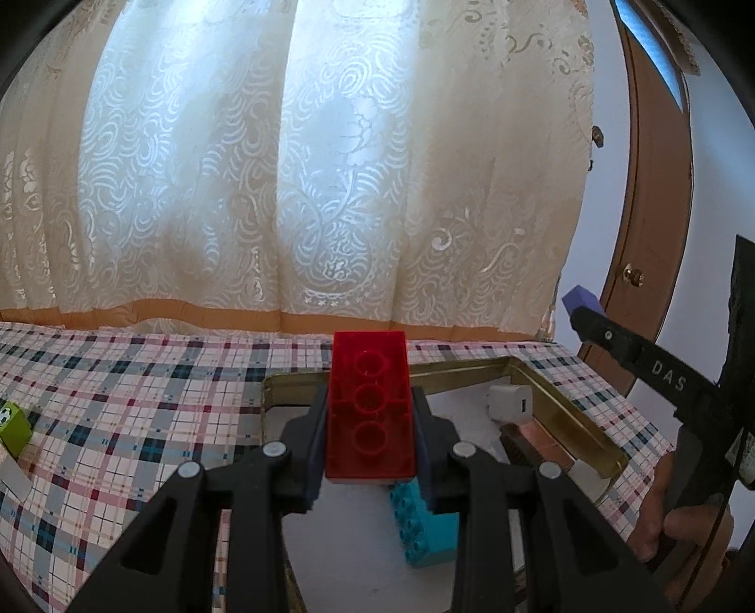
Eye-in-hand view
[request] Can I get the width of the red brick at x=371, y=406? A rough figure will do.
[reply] 3 cm
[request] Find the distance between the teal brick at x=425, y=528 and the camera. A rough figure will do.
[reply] 13 cm
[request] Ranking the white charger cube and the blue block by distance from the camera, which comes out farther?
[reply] the white charger cube
